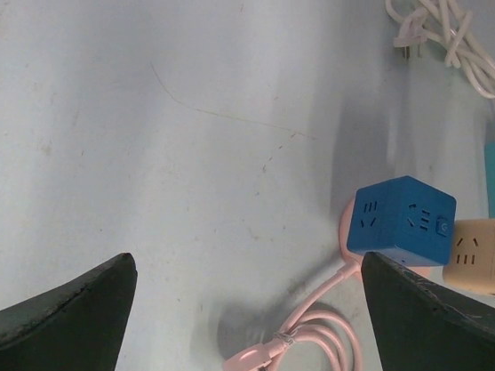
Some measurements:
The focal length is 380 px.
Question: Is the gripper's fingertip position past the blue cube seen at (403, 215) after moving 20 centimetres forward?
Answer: yes

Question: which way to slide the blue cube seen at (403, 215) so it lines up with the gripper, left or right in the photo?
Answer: left

